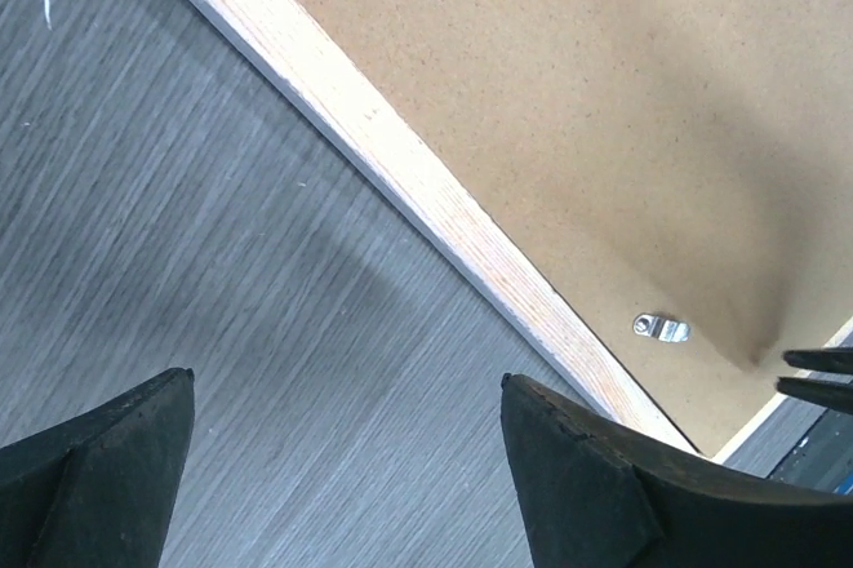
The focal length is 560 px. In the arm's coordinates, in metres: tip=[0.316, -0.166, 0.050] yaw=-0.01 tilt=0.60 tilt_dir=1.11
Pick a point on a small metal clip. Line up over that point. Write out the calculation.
Small metal clip: at (653, 325)
Spot straight below the gripper: (315, 334)
Error right in the image ≈ 0.120 m
Error up in the image ≈ -0.004 m
Image right, in the arm's axes = (cos(yaw), sin(yaw)) = (cos(-0.01), sin(-0.01)) = (1.000, -0.010)
Image up, in the arm's axes = (-sin(yaw), cos(yaw)) = (0.010, 1.000)
Move = error right · image right + error up · image up = 0.120 · (1.000, -0.010) + (-0.004) · (0.010, 1.000) = (0.120, -0.005) m
Target = tip + move = (0.316, -0.166) + (0.120, -0.005) = (0.436, -0.171) m
Distance to move = √(0.120² + (-0.005)²) = 0.120 m
Lined up to begin with (within 0.02 m)? 0.120 ≥ 0.02, so no
